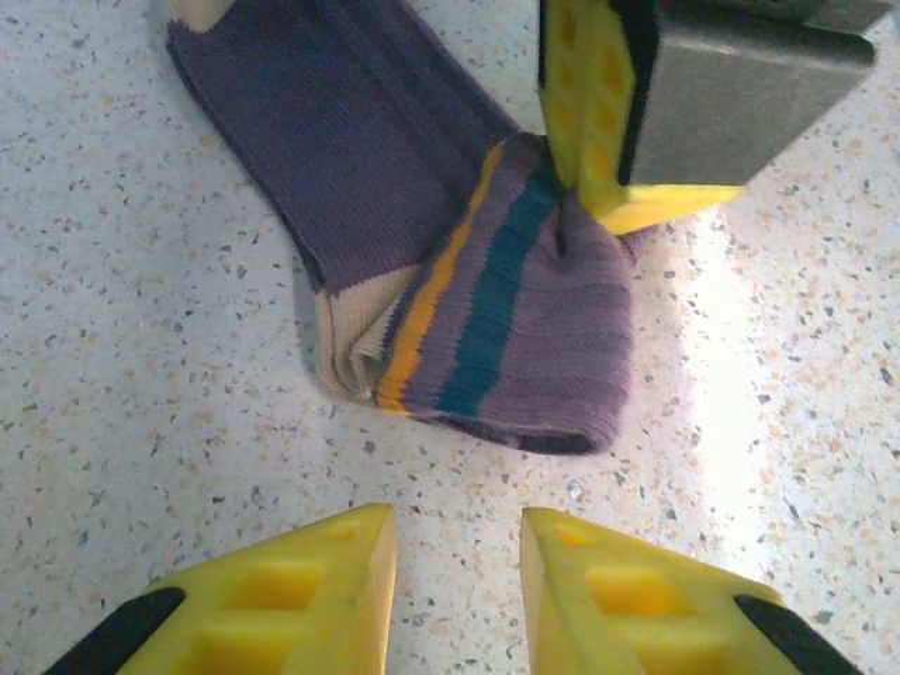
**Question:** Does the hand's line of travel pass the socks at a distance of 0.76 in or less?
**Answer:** No.

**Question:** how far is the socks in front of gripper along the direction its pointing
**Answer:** About 4.1 in.

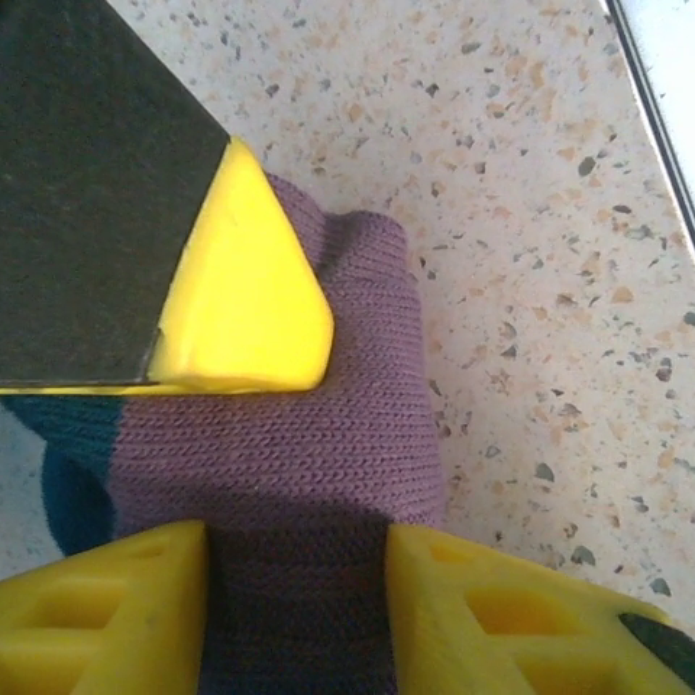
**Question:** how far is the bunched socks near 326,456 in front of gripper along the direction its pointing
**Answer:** About 0.2 in.

